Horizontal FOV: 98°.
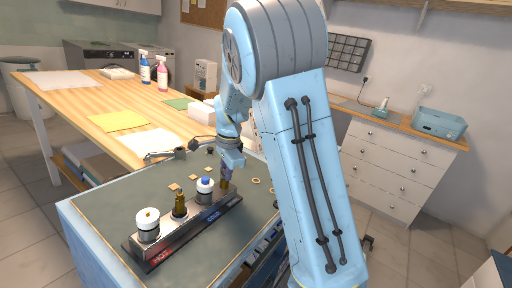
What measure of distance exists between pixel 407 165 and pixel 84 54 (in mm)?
3548

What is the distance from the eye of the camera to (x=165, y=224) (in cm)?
51.8

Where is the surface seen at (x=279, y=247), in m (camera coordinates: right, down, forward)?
(0.109, 0.482, 1.038)

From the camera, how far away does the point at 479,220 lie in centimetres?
203.9

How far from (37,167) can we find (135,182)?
1974 mm

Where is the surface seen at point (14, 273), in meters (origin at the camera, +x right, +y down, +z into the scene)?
(-1.300, 0.697, 1.201)

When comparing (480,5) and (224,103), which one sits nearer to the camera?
(224,103)

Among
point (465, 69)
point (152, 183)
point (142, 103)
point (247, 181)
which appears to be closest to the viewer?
point (152, 183)

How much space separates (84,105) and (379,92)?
236.0cm

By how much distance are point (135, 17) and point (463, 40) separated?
158.68 inches

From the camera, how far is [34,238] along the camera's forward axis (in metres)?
1.39

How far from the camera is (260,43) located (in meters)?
0.20

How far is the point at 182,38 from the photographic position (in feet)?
11.51

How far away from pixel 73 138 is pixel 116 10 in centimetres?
201.1

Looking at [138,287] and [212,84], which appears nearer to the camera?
[138,287]

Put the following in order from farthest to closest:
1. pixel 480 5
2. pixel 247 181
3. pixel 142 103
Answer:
pixel 480 5
pixel 142 103
pixel 247 181

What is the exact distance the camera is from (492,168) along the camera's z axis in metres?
1.88

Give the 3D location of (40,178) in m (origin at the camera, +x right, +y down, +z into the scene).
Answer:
(-1.769, 0.283, 1.832)

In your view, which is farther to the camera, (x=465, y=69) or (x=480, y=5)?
(x=465, y=69)

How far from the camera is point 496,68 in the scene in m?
1.70

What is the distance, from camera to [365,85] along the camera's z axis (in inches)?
88.35

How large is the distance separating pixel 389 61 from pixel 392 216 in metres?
1.43

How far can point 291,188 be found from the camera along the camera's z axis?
240mm
